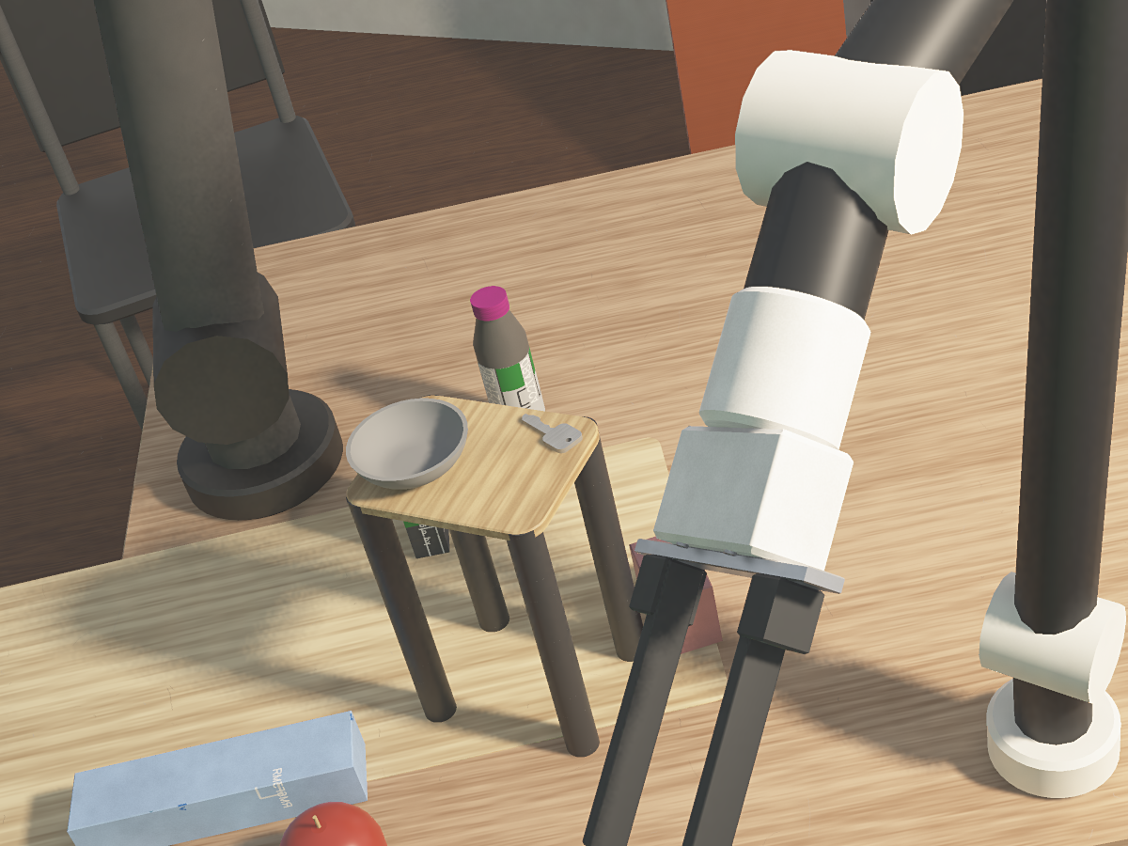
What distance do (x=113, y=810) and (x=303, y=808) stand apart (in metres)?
0.128

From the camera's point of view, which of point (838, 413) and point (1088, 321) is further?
point (1088, 321)

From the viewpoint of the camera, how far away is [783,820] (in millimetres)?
1081

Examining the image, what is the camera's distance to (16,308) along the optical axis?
3.434 meters

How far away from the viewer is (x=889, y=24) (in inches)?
25.71

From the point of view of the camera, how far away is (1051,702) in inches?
40.13

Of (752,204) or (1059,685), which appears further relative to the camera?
(752,204)

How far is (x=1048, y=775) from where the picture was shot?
1038mm

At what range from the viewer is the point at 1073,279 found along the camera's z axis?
0.860m

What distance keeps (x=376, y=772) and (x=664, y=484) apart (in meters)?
0.337

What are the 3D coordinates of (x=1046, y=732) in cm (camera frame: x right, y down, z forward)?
(30.0, 19.2, 103.9)

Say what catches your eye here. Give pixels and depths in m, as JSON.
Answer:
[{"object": "box", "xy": [220, 785], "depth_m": 1.141}, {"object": "key", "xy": [556, 435], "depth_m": 1.076}]

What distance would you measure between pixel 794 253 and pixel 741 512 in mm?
101

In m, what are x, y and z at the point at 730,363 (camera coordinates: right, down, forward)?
(0.063, -0.022, 0.629)

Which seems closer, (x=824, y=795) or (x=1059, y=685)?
(x=1059, y=685)

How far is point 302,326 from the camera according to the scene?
1.621m

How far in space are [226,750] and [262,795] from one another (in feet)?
0.155

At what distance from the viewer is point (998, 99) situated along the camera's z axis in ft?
5.580
